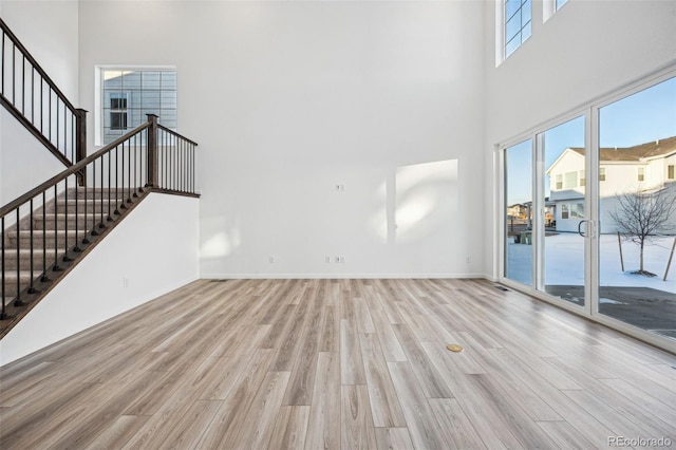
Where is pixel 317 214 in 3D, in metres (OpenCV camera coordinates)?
(-0.38, -0.19, 5.71)

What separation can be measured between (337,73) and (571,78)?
144 inches

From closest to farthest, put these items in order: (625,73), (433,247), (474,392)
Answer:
(474,392) < (625,73) < (433,247)

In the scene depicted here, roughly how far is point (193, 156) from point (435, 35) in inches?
197

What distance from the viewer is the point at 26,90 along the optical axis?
4527 millimetres

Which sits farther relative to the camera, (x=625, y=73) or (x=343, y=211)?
(x=343, y=211)

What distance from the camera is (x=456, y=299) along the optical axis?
4211 mm

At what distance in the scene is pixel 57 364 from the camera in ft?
7.70

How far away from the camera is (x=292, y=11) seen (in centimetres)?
573

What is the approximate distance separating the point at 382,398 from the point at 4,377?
103 inches

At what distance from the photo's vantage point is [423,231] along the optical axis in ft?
18.7

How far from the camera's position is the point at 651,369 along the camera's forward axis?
2.22 metres

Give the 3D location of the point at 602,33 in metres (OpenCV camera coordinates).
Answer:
(2.69, -1.95, 3.14)

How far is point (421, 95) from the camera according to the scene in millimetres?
5727

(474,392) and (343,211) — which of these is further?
(343,211)

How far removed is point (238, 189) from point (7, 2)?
4135 mm

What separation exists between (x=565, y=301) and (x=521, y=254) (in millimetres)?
1140

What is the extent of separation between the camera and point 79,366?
2.33 m

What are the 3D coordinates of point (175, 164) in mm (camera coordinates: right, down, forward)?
(-2893, -1084, 5520)

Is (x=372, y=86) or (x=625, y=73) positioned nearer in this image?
(x=625, y=73)

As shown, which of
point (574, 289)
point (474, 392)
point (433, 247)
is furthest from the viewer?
point (433, 247)

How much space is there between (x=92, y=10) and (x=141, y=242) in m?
4.92

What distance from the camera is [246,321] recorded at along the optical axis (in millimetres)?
3344
